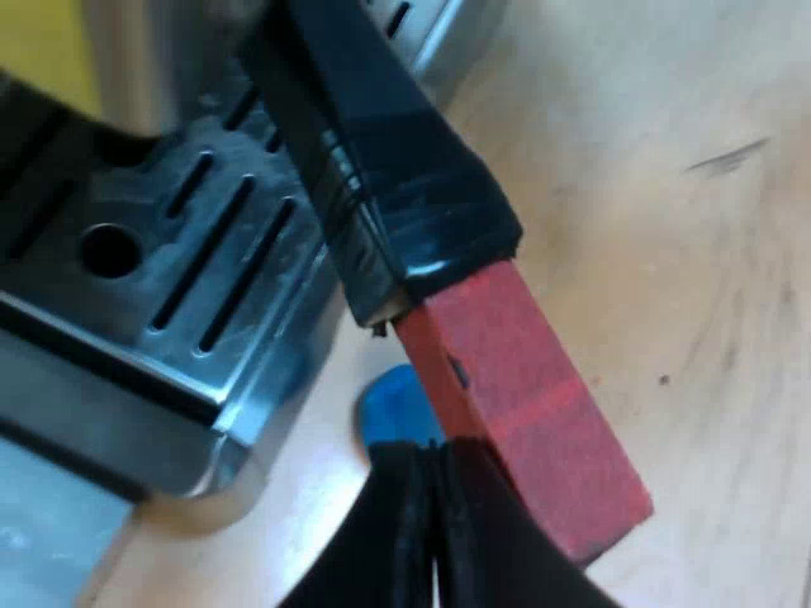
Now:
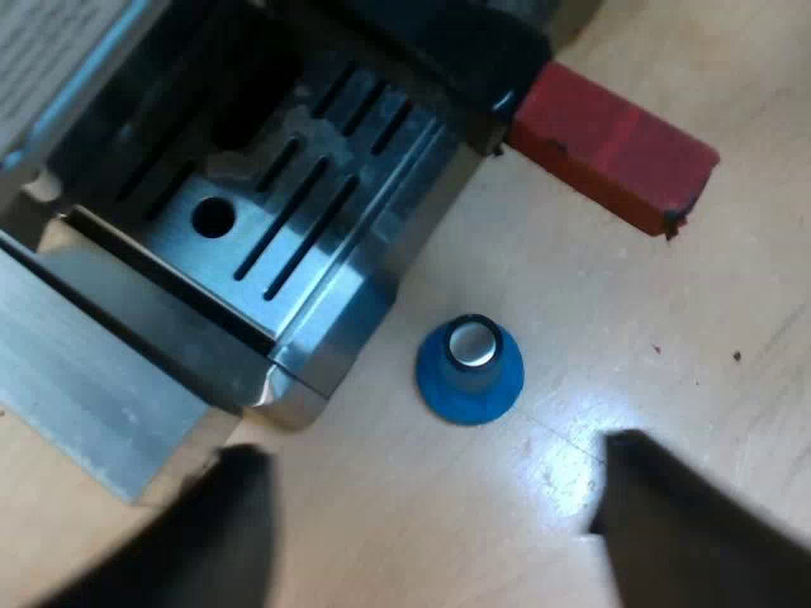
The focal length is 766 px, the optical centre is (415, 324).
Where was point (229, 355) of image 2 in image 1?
[156, 431]
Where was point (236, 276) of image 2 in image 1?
[154, 325]
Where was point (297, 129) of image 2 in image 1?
[207, 143]
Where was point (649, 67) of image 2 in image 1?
[530, 107]
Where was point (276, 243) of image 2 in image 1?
[204, 280]
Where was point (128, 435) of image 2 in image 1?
[11, 565]
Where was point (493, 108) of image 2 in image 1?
moved
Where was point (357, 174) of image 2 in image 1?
[293, 196]
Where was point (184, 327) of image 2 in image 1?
[81, 400]
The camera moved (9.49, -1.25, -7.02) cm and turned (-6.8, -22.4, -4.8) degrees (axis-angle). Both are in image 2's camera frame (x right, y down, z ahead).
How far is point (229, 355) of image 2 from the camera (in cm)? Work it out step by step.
Same point in image 1: (156, 431)
Lens distortion: small
Corrected for the turn = (156, 431) rotated by (6.8, 22.4, 4.8) degrees = (462, 327)
Disparity in x = 462 - 229 = 233 px
Pixels from centre = 462 - 415 = 47 px
Depth = (focal length * move right - pixels from centre * move ahead) / disparity = (766 * 9.49 - 47 * (-7.02)) / 233 = (7269.34 - (-329.94)) / 233 = 7599.28 / 233 = 32.6 cm
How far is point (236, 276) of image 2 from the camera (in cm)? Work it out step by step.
Same point in image 1: (154, 325)
Lens distortion: small
Corrected for the turn = (154, 325) rotated by (6.8, 22.4, 4.8) degrees = (467, 226)
Disparity in x = 467 - 236 = 231 px
Pixels from centre = 467 - 415 = 52 px
Depth = (focal length * move right - pixels from centre * move ahead) / disparity = (766 * 9.49 - 52 * (-7.02)) / 231 = (7269.34 - (-365.04)) / 231 = 7634.38 / 231 = 33.0 cm
